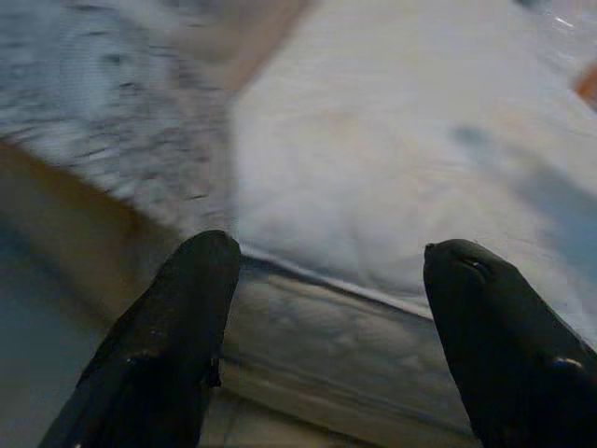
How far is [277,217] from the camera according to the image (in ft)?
1.180

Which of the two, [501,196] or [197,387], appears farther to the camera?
[501,196]

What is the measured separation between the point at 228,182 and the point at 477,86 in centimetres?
31.3

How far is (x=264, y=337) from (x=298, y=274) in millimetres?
145

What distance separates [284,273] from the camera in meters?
0.380

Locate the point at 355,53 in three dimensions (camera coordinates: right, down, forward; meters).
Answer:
(0.074, -0.232, 0.514)

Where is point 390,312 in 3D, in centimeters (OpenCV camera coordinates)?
(8.7, 8.6, 37.0)

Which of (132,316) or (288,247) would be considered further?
(288,247)

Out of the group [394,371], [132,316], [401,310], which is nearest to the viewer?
[132,316]

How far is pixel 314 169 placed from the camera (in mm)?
380

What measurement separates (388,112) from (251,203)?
0.189 m

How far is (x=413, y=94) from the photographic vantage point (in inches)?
17.41

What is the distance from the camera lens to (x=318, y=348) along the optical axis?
0.460 m

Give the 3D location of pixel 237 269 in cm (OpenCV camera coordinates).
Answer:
(-1.7, 1.2, 10.3)

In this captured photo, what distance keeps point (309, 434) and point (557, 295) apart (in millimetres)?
668

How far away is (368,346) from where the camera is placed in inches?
16.56

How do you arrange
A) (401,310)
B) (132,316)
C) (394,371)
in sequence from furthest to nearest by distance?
(394,371), (401,310), (132,316)

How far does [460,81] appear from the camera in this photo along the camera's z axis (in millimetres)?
451

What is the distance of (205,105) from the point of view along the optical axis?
1.190 feet

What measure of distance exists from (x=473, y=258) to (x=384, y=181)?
292 millimetres

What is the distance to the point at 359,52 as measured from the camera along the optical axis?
1.688ft

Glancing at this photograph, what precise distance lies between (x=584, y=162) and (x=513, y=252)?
12.2cm

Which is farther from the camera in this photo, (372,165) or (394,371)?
(394,371)
